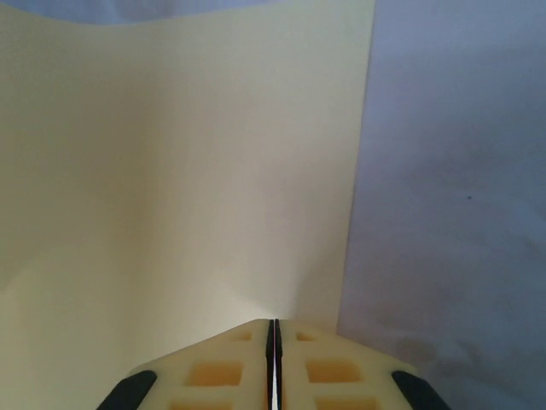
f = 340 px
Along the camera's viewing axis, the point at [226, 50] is 0.093 m out.
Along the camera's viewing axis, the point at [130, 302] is 0.141 m out.
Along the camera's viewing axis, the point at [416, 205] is 0.073 m out.
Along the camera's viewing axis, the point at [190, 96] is 0.104 m out.
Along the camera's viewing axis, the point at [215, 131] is 0.101 m out.
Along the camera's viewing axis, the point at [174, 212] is 0.120 m out.
